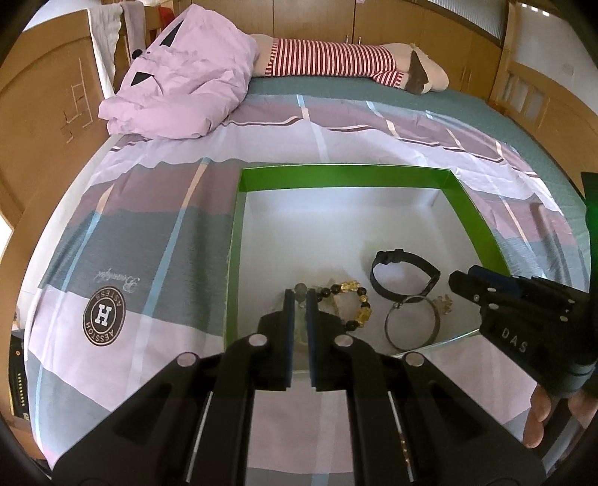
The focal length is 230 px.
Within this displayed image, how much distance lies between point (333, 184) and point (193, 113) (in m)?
0.341

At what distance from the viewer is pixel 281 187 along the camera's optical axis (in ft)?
0.866

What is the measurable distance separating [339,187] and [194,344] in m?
0.237

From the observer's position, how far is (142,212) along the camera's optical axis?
0.296m

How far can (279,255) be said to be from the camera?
10.14 inches

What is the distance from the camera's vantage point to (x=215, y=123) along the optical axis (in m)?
0.425

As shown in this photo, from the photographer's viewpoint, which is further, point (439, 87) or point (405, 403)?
point (439, 87)

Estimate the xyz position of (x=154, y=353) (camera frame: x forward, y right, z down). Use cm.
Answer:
(18.2, -15.0, 12.0)

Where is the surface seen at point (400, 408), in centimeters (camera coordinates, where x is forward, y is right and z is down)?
(5.5, 3.3, 5.6)

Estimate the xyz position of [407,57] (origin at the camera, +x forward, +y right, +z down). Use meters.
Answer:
(0.650, 0.449, -0.745)

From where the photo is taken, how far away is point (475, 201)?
12.19 inches

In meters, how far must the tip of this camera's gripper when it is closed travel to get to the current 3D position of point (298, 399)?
0.115

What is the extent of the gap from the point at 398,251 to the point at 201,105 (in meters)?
0.461

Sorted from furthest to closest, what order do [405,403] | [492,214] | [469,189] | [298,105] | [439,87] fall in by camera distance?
[439,87]
[298,105]
[469,189]
[492,214]
[405,403]

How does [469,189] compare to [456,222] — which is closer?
[456,222]

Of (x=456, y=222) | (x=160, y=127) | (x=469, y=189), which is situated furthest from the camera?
(x=160, y=127)

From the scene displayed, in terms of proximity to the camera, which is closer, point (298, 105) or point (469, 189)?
point (469, 189)

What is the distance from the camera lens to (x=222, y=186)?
327mm

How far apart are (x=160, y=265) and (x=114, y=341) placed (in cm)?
11.5

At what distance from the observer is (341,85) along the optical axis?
26.07 inches

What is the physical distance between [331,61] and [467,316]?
3.015 feet

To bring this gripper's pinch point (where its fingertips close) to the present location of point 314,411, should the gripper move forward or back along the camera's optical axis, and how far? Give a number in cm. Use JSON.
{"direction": "forward", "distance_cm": 3.0}

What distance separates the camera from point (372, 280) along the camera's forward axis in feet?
0.762

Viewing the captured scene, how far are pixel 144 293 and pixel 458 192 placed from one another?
410 millimetres

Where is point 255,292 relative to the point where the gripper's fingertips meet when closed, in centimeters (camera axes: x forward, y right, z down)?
(10.0, -4.4, 2.2)

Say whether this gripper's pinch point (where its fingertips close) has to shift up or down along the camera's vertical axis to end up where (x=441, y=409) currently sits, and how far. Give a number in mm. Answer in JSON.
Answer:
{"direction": "down", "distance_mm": 17}

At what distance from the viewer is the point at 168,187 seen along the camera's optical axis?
1.075ft
